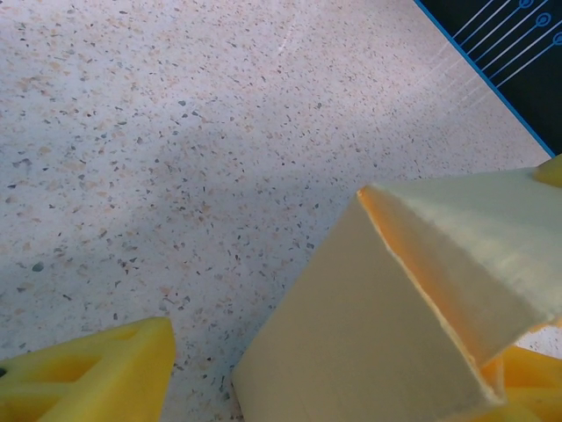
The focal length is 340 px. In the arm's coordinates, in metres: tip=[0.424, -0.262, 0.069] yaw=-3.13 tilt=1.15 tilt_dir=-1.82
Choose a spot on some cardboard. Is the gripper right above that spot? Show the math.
Cardboard: pixel (435, 272)
Going straight down, the gripper lands at: (285, 336)
Offset right in the picture ~ 0.003 m
Offset up in the picture ~ 0.000 m
Picture right, in the arm's axes = (cos(yaw), sin(yaw)) = (cos(-3.13), sin(-3.13)) = (-1.000, -0.012)
Picture up, in the arm's axes = (-sin(yaw), cos(yaw)) = (0.012, -1.000)
Move = offset right * picture right + offset up * picture up = 0.003 * (-1.000, -0.012) + 0.000 * (0.012, -1.000) = (-0.003, 0.000) m
Target = tip + move = (0.424, -0.262) + (-0.003, 0.000) = (0.421, -0.262) m
Distance to move = sqrt((-0.003)**2 + 0.000**2) = 0.003 m
Lined up (within 0.02 m)? 0.003 < 0.02, so yes
